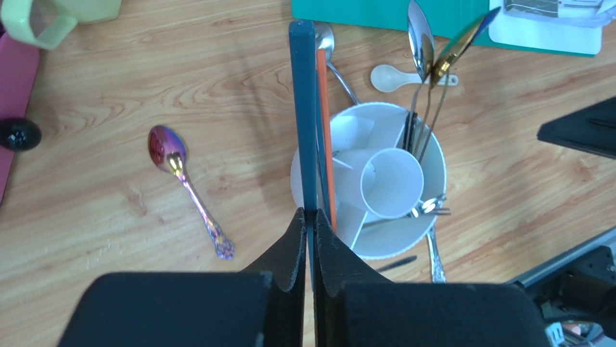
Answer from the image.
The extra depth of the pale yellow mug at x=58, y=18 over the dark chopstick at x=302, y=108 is 166 millimetres.
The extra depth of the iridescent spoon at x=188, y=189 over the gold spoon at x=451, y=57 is 92 millimetres.
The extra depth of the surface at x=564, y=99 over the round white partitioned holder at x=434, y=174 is 149 millimetres.
